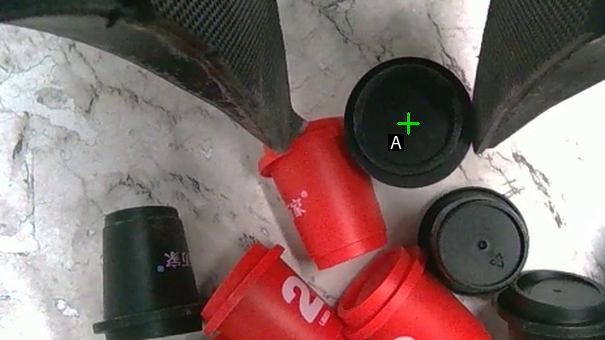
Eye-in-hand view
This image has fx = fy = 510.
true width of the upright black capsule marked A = 3.5 cm
